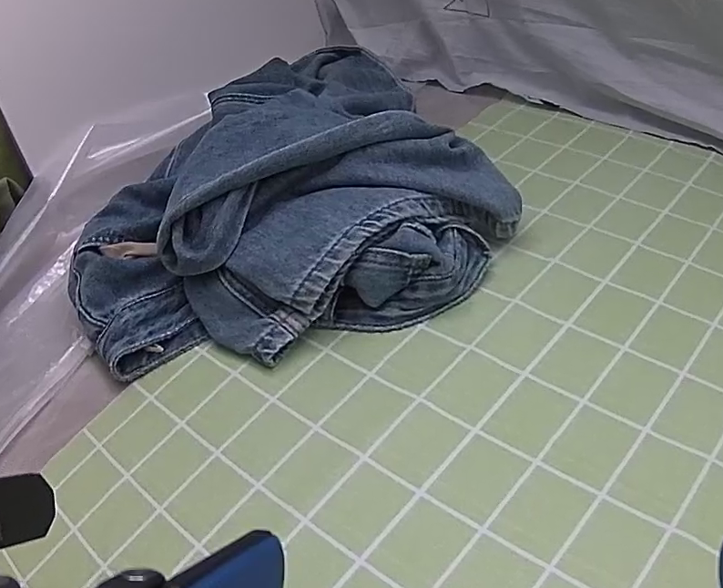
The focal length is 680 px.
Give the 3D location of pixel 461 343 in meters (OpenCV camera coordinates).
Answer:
(0.060, 0.029, 0.403)

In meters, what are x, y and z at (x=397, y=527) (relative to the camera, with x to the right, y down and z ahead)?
(0.015, 0.114, 0.319)

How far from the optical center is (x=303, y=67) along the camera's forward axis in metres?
0.653

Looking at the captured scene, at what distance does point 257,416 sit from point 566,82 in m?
0.419

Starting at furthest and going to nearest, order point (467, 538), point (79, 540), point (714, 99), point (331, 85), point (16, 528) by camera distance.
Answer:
point (331, 85) → point (714, 99) → point (79, 540) → point (467, 538) → point (16, 528)

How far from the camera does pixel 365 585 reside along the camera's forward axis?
11.76 inches

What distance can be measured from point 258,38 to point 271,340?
45.2 centimetres

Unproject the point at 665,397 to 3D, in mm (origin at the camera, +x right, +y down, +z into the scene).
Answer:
(163, 55, 337)

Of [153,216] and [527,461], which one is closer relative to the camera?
[527,461]

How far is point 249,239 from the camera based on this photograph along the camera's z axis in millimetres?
442

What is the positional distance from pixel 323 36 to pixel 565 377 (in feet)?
1.911

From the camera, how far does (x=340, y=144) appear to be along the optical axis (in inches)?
17.41

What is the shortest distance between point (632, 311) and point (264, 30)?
546 mm

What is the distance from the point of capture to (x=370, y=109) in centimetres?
53.2

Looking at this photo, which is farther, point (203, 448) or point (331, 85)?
point (331, 85)

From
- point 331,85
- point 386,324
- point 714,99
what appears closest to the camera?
point 386,324

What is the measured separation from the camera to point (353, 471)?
351mm

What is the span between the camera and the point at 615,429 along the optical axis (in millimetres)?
330

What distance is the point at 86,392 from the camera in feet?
1.494

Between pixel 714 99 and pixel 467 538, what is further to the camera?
pixel 714 99

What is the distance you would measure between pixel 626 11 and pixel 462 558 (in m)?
0.468

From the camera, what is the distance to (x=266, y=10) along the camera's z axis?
73.0 cm

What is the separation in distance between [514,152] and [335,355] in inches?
10.18
